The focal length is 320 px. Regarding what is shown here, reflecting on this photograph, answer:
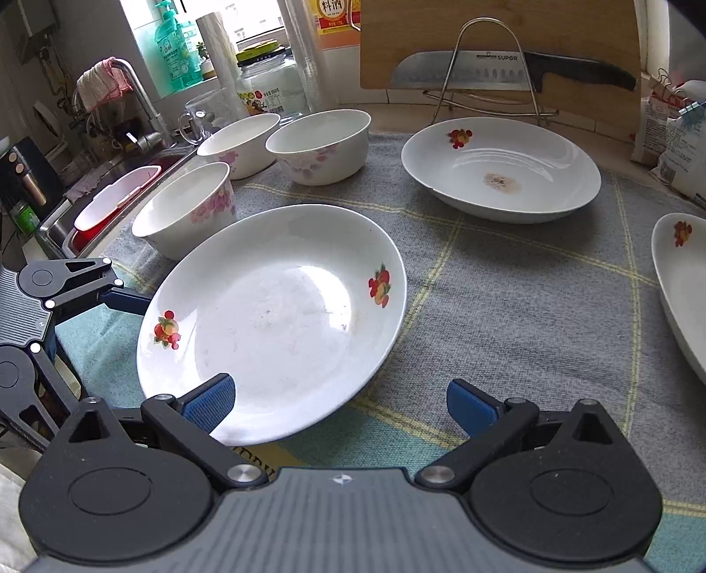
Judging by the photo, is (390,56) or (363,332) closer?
(363,332)

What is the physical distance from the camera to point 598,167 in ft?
0.825

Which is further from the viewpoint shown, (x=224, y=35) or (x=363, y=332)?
(x=224, y=35)

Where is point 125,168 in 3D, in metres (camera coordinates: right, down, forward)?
(-0.678, -0.421, 0.804)

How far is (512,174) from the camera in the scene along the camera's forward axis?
0.835 feet

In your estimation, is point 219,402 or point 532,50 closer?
point 219,402

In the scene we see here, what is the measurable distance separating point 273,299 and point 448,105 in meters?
0.391

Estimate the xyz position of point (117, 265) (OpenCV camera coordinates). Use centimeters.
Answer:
(-27.1, -4.5, 32.8)

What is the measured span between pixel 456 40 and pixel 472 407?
1.244ft

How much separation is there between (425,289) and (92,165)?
4.101 feet

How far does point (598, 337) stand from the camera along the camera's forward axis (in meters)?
0.151

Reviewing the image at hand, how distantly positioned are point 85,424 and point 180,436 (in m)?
0.032

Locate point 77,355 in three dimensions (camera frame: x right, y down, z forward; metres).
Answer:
(-0.260, 0.052, 0.243)

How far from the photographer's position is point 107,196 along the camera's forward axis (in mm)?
543

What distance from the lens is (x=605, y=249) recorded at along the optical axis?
18.7cm

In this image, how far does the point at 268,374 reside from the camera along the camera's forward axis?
184 mm

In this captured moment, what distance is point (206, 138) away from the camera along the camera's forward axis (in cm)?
49.0

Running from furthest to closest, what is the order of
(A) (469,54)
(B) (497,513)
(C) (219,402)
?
(A) (469,54) → (C) (219,402) → (B) (497,513)

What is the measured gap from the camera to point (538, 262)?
0.642ft

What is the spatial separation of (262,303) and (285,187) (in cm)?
16.0

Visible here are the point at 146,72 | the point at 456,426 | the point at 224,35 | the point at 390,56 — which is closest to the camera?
the point at 456,426

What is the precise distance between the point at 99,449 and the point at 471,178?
0.304 meters

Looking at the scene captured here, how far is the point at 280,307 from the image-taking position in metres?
0.215
